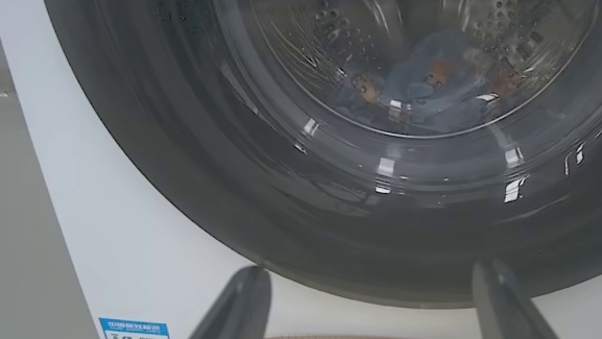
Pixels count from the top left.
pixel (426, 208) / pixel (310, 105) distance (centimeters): 12.0
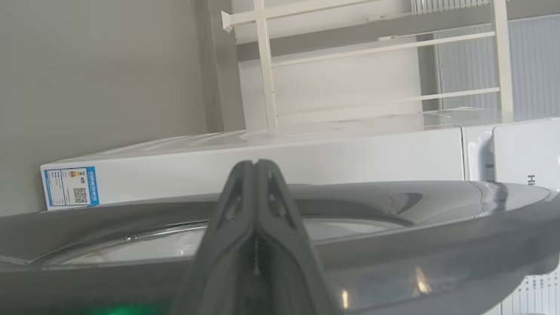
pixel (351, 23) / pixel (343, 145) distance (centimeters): 78.3
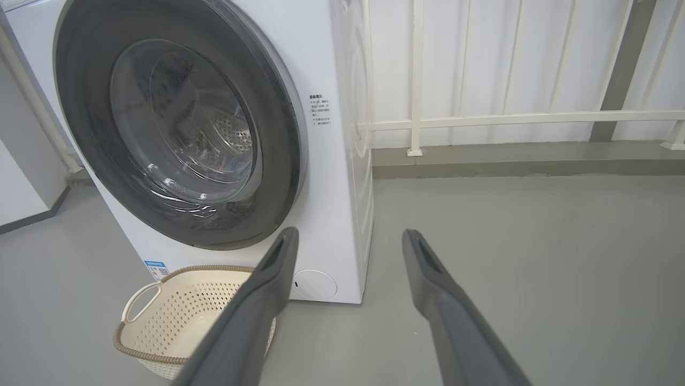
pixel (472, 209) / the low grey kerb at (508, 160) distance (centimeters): 36.3
